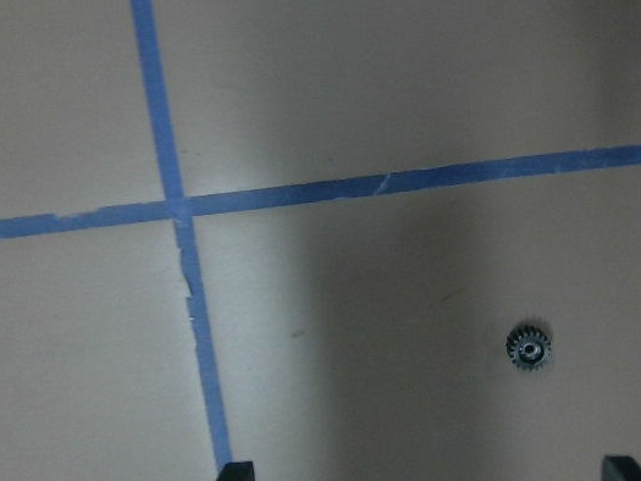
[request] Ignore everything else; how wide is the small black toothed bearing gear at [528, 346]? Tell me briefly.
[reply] Something like 0.02 m.
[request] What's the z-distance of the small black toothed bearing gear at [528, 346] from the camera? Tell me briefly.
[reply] 0.30 m or so.
